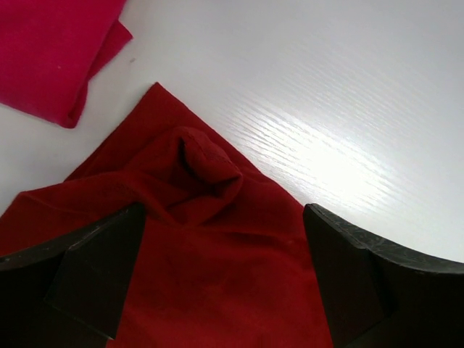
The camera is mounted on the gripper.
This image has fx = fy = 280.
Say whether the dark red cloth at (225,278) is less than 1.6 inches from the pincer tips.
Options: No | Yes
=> No
